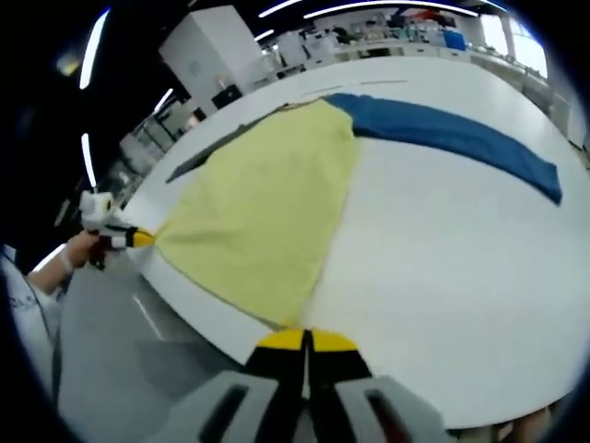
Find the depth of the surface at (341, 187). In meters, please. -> Around 0.182 meters.
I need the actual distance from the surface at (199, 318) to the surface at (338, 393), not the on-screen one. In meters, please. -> About 0.169 meters, straight-line.
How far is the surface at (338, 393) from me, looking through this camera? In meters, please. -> Roughly 0.050 meters.
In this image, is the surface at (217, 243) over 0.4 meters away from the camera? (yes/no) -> No
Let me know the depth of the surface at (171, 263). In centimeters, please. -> 24.1 centimeters or so.
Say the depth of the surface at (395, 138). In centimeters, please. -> I'd say 19.5 centimeters.
